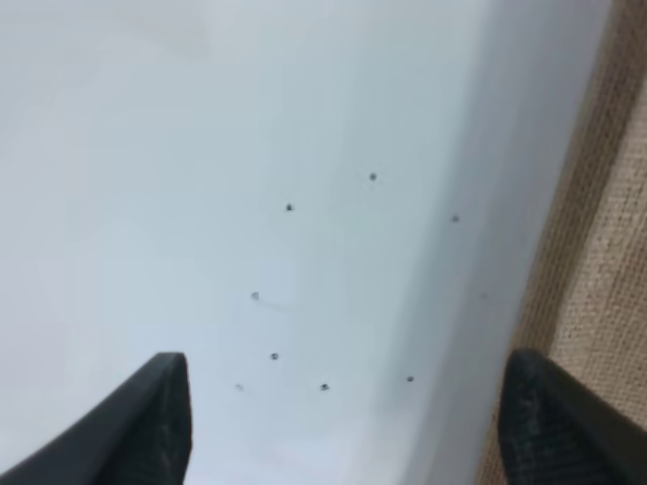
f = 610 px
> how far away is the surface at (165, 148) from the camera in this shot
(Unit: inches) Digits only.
8.4
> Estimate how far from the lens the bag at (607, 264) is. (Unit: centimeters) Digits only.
19.0
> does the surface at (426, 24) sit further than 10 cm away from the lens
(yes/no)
Yes
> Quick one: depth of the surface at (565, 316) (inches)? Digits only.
7.8
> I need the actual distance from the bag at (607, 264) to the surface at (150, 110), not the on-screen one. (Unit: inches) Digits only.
6.2
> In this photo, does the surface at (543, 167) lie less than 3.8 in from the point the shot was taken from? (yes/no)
No
